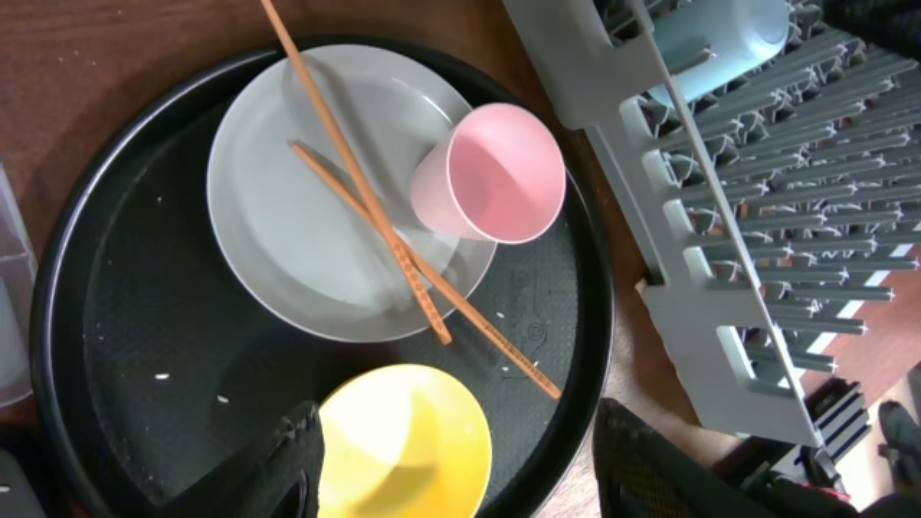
Q: To line the hand up with the yellow bowl at pixel column 407, row 459, how far left or right, and how far up or down (cm)? Reply in plain English.
A: 3.6 centimeters to the left and 18.8 centimeters down, then it's aligned.
Q: Estimate how much forward motion is left before the fingertips come level with the yellow bowl at pixel column 407, row 459. (Unit: cm) Reply in plain English.
A: 15.3 centimeters.
